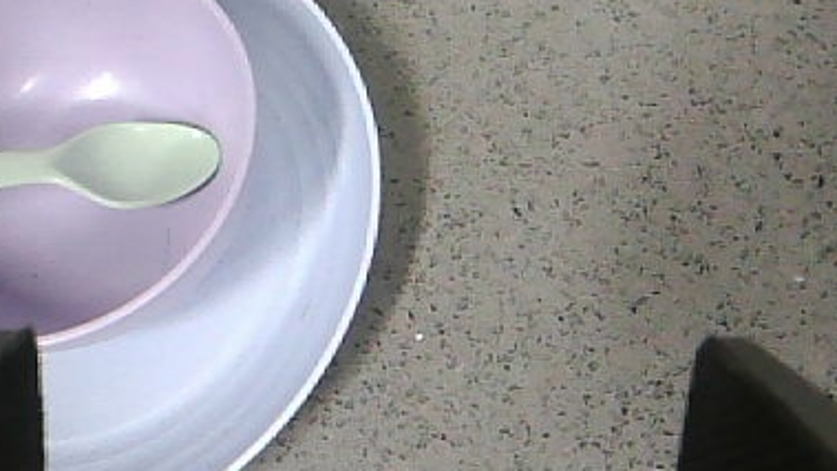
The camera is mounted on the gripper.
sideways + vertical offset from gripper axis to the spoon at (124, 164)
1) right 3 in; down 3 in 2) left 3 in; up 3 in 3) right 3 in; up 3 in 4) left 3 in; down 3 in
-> 4)
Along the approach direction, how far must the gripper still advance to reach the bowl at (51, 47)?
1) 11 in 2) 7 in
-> 1)
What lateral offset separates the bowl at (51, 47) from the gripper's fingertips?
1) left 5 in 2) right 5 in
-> 1)
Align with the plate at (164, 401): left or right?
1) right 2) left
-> 2)
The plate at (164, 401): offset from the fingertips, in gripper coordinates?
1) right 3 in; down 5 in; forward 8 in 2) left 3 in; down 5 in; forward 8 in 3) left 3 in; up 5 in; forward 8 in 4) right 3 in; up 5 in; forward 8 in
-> 2)
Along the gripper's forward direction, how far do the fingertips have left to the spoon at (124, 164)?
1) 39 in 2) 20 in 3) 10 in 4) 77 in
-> 3)
